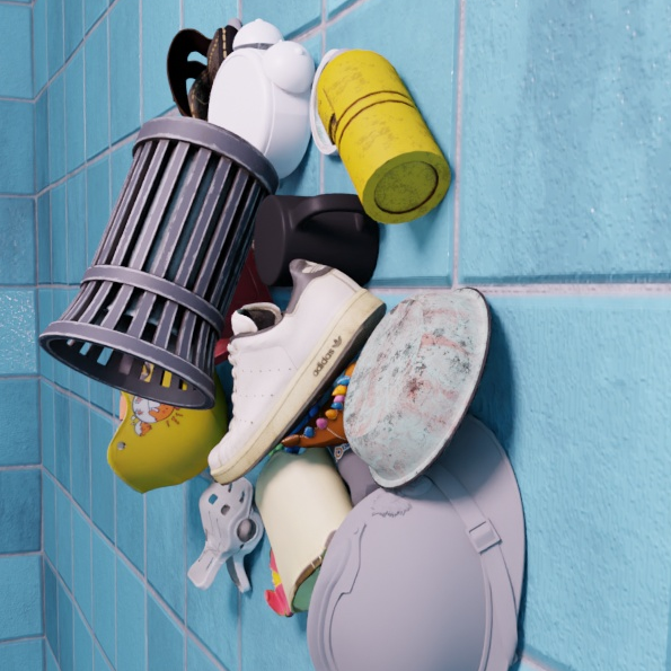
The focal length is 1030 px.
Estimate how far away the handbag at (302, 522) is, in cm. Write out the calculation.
Opposite edges: (285, 451), (302, 612)
Real size across the line of sight ~ 14.3 cm
Apparent size = sqrt((302 - 285)**2 + (612 - 451)**2) = 162 px
Distance from the camera = focal length * real size / apparent size = 1030 * 14.3 / 162 = 90.9 cm
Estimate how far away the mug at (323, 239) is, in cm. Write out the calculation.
Opposite edges: (253, 239), (379, 239)
Real size across the line of sight ~ 10.8 cm
Apparent size = 379 - 253 = 126 px
Distance from the camera = focal length * real size / apparent size = 1030 * 10.8 / 126 = 88.3 cm
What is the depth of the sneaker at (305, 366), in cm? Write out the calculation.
Opposite edges: (372, 293), (213, 478)
Real size across the line of sight ~ 21.0 cm
Apparent size = sqrt((372 - 213)**2 + (478 - 293)**2) = 244 px
Distance from the camera = focal length * real size / apparent size = 1030 * 21.0 / 244 = 88.6 cm
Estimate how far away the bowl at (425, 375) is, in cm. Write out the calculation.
Opposite edges: (474, 288), (377, 484)
Real size across the line of sight ~ 15.6 cm
Apparent size = sqrt((474 - 377)**2 + (484 - 288)**2) = 219 px
Distance from the camera = focal length * real size / apparent size = 1030 * 15.6 / 219 = 73.4 cm
